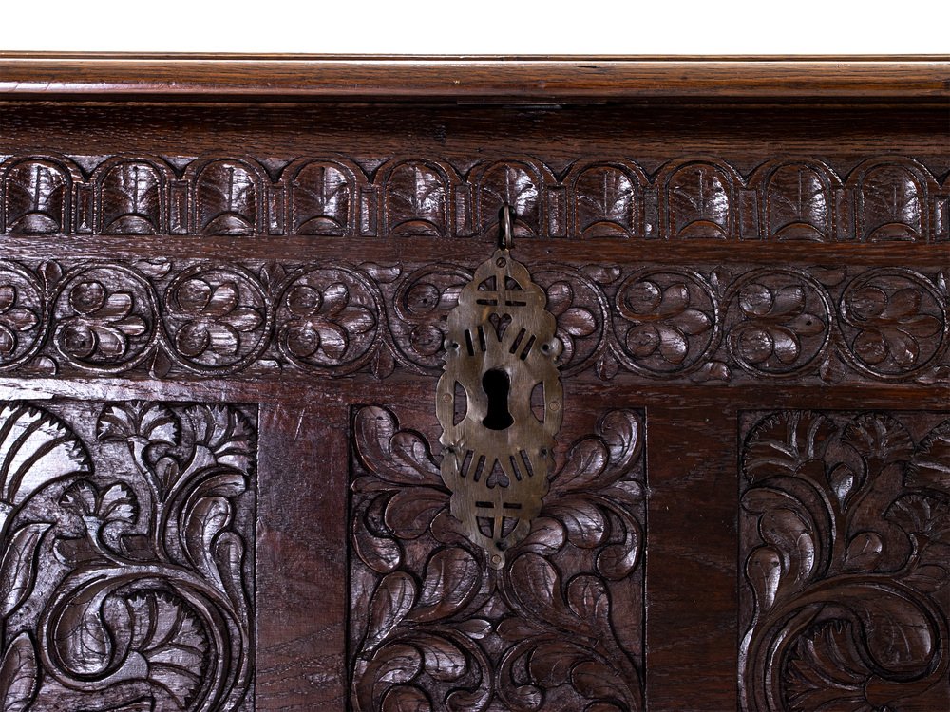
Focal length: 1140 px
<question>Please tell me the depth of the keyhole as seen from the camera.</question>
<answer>0.657 m</answer>
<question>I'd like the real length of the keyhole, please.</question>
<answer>0.035 m</answer>
